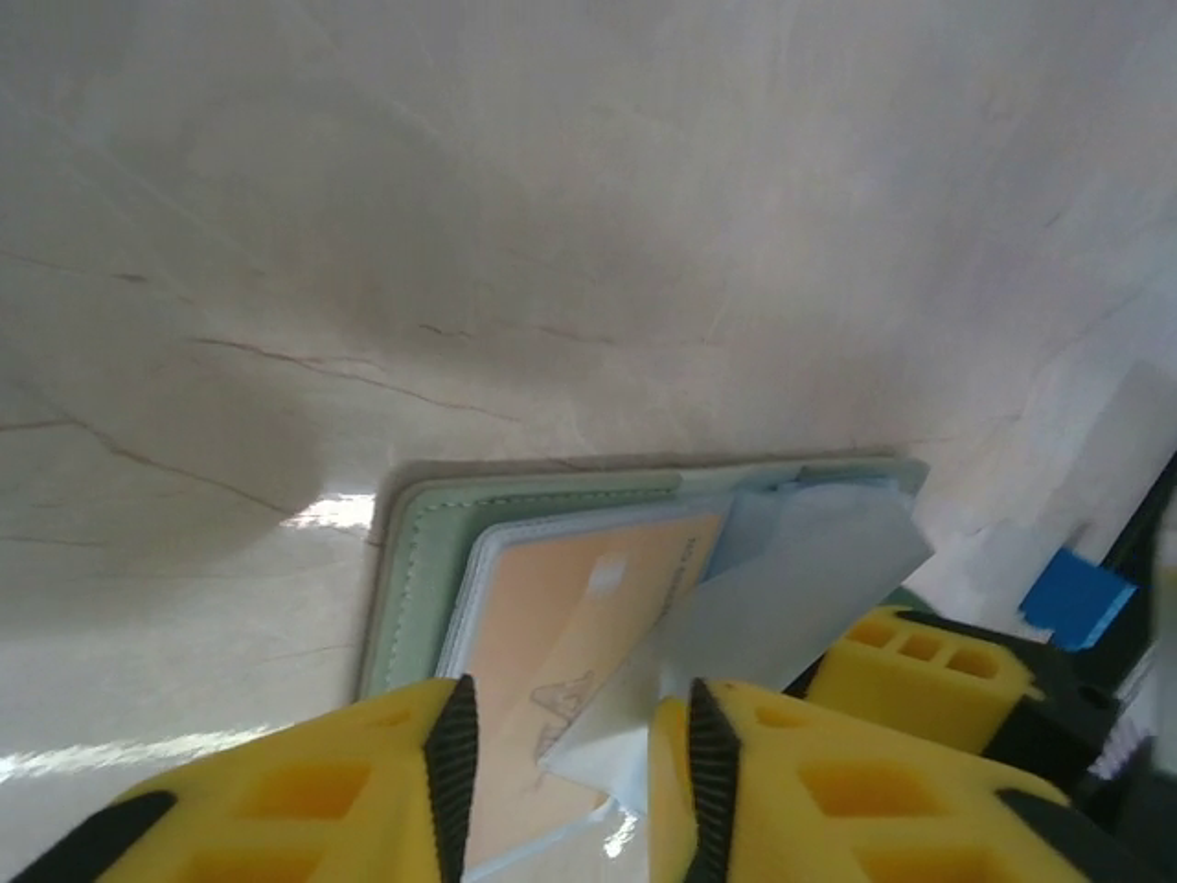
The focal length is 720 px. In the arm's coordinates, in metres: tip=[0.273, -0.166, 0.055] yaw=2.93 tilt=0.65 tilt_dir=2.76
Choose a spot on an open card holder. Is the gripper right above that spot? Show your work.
Open card holder: at (409, 573)
Where the gripper would land: (453, 573)
Gap right in the picture: about -0.007 m
Gap up in the picture: about 0.003 m
Picture right, in the arm's axes = (cos(yaw), sin(yaw)) = (cos(2.93), sin(2.93)) = (-0.978, 0.210)
Picture up, in the arm's axes = (-sin(yaw), cos(yaw)) = (-0.210, -0.978)
Move = gap right * picture right + gap up * picture up = -0.007 * (-0.978, 0.210) + 0.003 * (-0.210, -0.978) = (0.006, -0.004) m
New position = tip + move = (0.273, -0.166) + (0.006, -0.004) = (0.279, -0.170) m
Distance to move = sqrt(0.006^2 + (-0.004)^2) = 0.007 m
Lined up (within 0.02 m)? 0.007 < 0.02, so yes
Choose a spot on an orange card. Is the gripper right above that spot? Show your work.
Orange card: at (554, 644)
Where the gripper would land: (453, 573)
Gap right in the picture: about 0.017 m
Gap up in the picture: about -0.026 m
Picture right, in the arm's axes = (cos(yaw), sin(yaw)) = (cos(2.93), sin(2.93)) = (-0.978, 0.210)
Picture up, in the arm's axes = (-sin(yaw), cos(yaw)) = (-0.210, -0.978)
Move = gap right * picture right + gap up * picture up = 0.017 * (-0.978, 0.210) + (-0.026) * (-0.210, -0.978) = (-0.011, 0.029) m
New position = tip + move = (0.273, -0.166) + (-0.011, 0.029) = (0.262, -0.137) m
Distance to move = sqrt((-0.011)^2 + 0.029^2) = 0.031 m
Lined up (within 0.02 m)? 0.031 >= 0.02, so no
